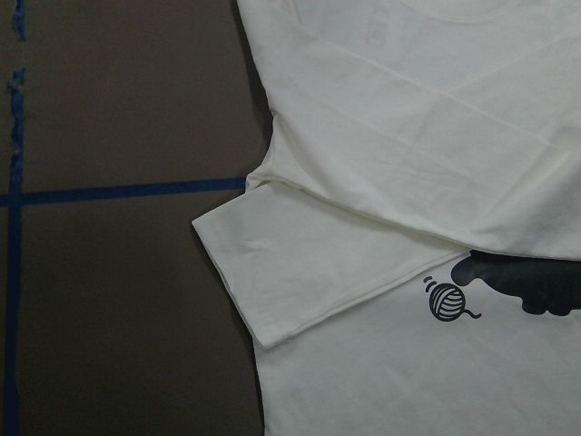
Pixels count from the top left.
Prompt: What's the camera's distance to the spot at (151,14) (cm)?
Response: Roughly 37.5 centimetres from the viewpoint.

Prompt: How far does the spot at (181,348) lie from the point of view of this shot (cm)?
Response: The spot at (181,348) sits about 31.1 centimetres away.

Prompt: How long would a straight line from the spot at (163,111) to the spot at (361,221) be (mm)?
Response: About 190 millimetres.

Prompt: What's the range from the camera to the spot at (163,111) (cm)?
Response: The camera is 35.4 centimetres from the spot at (163,111).

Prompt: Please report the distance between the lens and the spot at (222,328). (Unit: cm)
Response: It's roughly 31.9 centimetres from the lens.

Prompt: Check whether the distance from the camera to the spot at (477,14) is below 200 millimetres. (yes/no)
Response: No.

